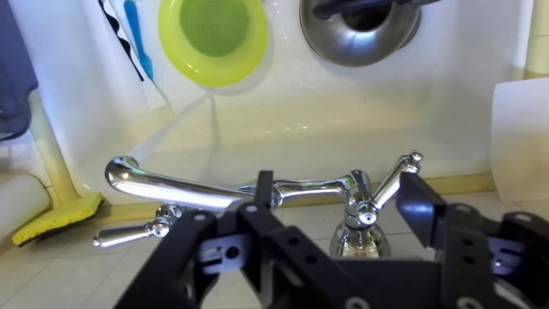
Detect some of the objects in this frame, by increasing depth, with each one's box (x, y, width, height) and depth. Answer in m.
1. chrome faucet: [93, 151, 329, 104]; 0.362 m
2. white paper sheet: [491, 78, 58, 124]; 0.444 m
3. dark gray plastic container: [0, 0, 38, 141]; 0.459 m
4. stainless steel kettle: [300, 0, 137, 67]; 0.469 m
5. yellow sponge: [12, 193, 91, 53]; 0.489 m
6. white cylindrical bottle: [0, 175, 49, 64]; 0.493 m
7. lime green bowl: [158, 0, 110, 87]; 0.548 m
8. blue plastic utensil: [124, 0, 30, 80]; 0.605 m
9. white sink: [10, 0, 522, 204]; 0.625 m

